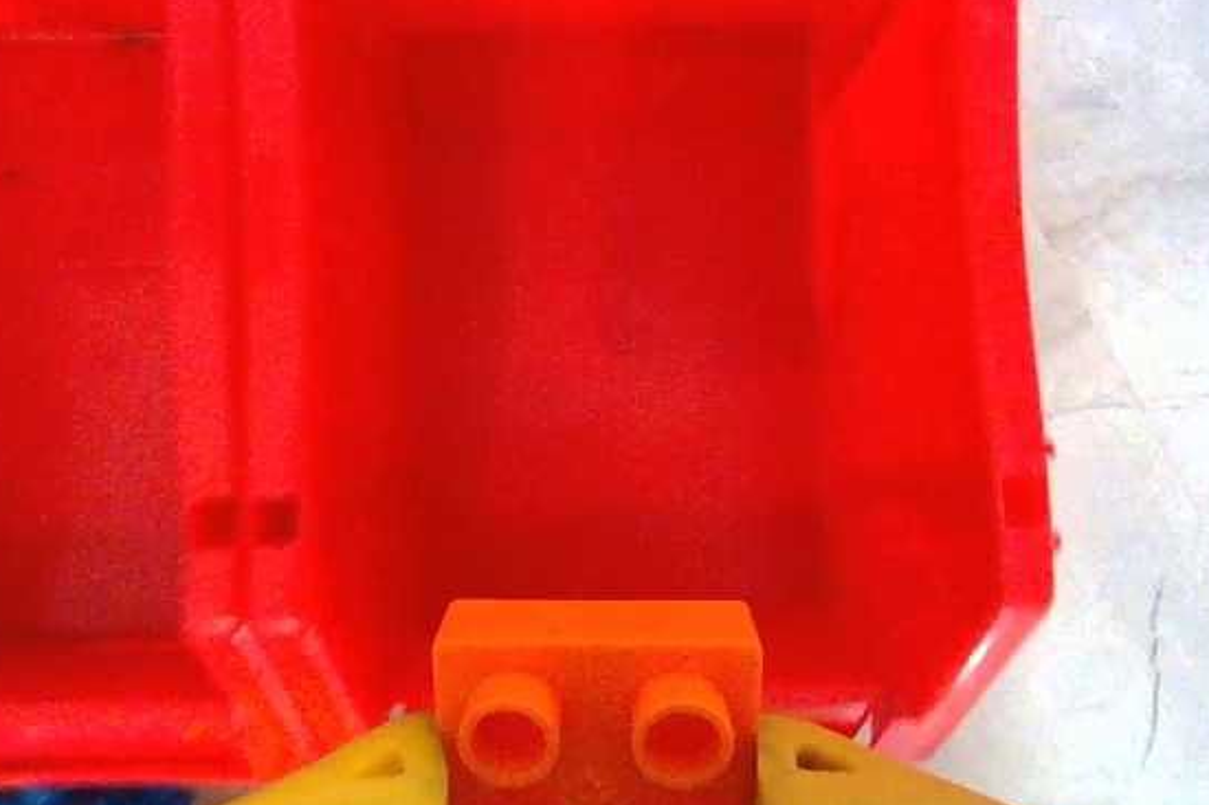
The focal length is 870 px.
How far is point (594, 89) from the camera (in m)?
0.205
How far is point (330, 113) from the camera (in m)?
0.143
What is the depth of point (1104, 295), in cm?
20.9
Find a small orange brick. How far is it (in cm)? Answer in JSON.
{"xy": [596, 720], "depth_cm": 8.1}
